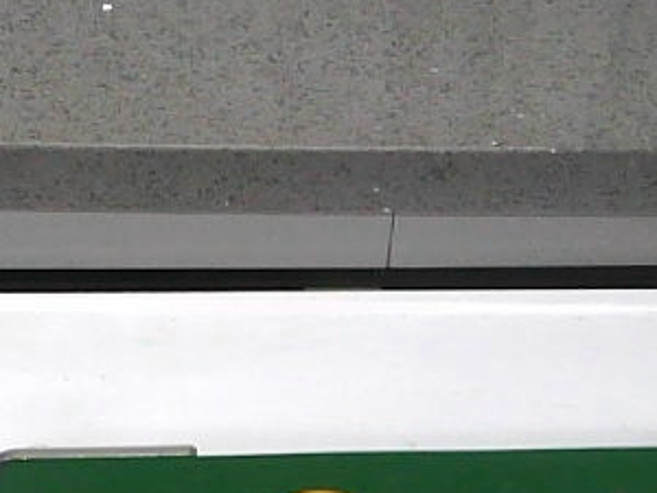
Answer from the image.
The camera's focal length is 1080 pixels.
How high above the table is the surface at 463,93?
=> Its height is 0.093 metres.
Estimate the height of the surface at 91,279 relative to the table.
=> It's 0.000 metres up.
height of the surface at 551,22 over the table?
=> Its height is 0.093 metres.
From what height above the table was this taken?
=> It's 0.390 metres up.
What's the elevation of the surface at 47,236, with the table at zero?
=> Its height is 0.032 metres.
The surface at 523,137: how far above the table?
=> It's 0.093 metres up.
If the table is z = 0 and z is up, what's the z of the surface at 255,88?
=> It's 0.093 metres up.
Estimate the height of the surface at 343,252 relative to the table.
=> It's 0.019 metres up.
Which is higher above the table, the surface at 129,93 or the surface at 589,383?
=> The surface at 129,93 is higher.
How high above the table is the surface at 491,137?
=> It's 0.093 metres up.
